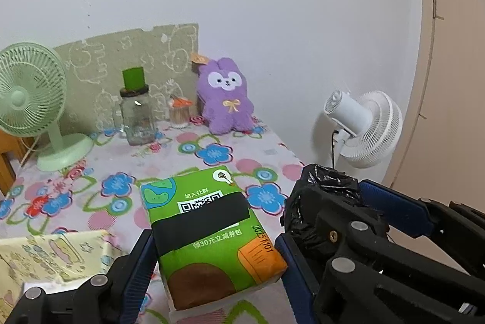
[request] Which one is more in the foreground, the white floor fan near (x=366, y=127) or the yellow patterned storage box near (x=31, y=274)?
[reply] the yellow patterned storage box
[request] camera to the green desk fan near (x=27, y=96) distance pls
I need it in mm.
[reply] about 345 millimeters
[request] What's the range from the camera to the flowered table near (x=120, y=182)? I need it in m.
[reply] about 0.454 meters
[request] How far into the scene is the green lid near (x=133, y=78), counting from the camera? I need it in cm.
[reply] about 49.1 centimeters
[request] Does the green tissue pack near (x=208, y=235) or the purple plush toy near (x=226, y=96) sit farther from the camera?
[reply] the purple plush toy
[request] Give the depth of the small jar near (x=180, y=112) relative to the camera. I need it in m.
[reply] about 0.617 meters
